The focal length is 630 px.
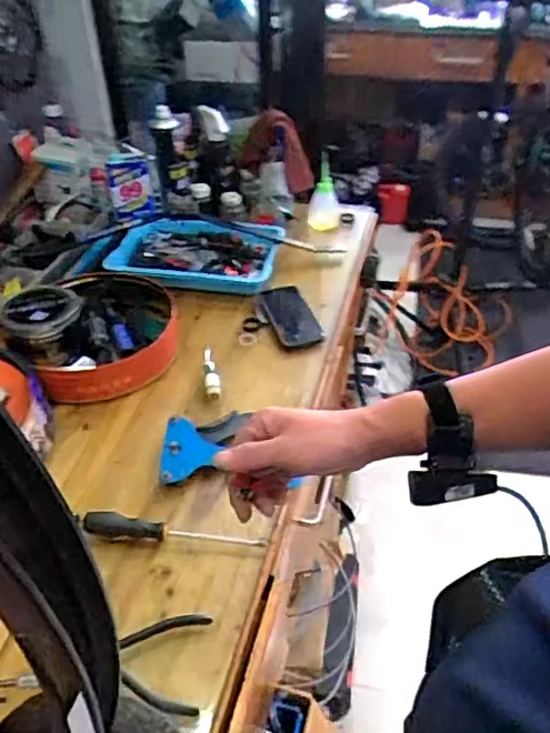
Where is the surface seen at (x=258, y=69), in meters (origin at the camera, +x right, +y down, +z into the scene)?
(-0.041, -0.732, 1.557)

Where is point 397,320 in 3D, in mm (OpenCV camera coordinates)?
(429, -162, 2211)

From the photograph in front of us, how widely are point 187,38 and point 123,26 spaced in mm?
139

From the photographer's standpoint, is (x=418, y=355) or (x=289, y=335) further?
(x=418, y=355)

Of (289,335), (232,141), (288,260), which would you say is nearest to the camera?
(289,335)

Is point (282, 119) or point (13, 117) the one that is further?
point (282, 119)

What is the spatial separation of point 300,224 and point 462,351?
46.43 inches

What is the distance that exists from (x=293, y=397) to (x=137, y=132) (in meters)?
0.87

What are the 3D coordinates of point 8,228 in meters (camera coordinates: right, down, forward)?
(-0.539, -0.280, 1.291)

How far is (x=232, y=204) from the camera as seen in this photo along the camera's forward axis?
4.822ft

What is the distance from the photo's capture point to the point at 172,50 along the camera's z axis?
1.43 metres

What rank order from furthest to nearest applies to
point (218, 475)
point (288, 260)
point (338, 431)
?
point (288, 260) > point (218, 475) > point (338, 431)

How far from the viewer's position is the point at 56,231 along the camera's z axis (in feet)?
4.29

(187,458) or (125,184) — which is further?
(125,184)

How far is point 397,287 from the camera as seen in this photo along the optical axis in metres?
2.28

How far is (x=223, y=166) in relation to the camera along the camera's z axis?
4.711 ft

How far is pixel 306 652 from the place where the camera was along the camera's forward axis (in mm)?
1079

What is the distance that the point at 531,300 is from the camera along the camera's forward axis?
2693 mm

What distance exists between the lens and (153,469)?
94.7 centimetres

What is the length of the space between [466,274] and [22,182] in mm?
1815

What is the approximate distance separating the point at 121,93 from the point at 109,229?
1.182ft

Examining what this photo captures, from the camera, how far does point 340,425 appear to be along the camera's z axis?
50.7cm

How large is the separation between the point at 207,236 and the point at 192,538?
2.343 ft
